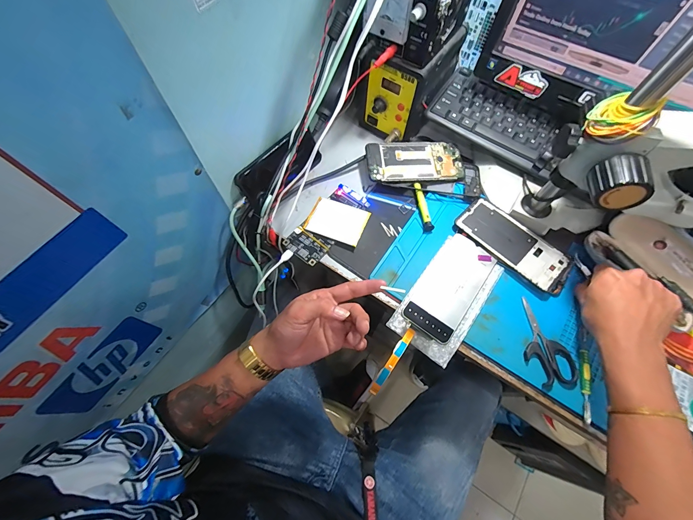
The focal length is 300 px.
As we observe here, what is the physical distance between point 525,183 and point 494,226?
8.8cm

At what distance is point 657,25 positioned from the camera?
34.1 centimetres

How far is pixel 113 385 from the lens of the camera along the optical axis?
43.5cm

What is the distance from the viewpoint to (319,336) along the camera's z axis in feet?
1.24

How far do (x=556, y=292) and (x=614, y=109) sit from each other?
0.761 feet

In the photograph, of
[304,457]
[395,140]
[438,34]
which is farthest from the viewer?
[395,140]

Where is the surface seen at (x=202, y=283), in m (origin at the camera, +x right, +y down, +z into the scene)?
(-0.232, 0.038, 0.491)

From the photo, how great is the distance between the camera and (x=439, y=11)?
0.36 metres

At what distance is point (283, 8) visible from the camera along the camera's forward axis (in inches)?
14.11

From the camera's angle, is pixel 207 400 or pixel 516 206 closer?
pixel 207 400

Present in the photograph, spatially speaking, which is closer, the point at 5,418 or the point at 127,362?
the point at 5,418

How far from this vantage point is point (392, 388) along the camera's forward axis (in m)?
1.04

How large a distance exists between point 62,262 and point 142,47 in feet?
0.68

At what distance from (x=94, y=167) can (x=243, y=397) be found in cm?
29.6

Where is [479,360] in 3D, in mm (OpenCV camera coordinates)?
(176, 132, 400)

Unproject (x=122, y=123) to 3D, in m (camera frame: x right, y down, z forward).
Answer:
(-0.195, -0.119, 0.264)

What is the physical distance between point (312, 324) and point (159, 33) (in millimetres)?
319

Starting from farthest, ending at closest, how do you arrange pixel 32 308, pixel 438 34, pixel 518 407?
pixel 518 407 → pixel 438 34 → pixel 32 308

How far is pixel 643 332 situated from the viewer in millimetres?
320

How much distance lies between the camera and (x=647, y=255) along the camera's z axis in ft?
1.41

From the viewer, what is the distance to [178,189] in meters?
0.36

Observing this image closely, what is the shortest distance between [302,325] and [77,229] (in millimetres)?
233

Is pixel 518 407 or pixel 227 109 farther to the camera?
pixel 518 407
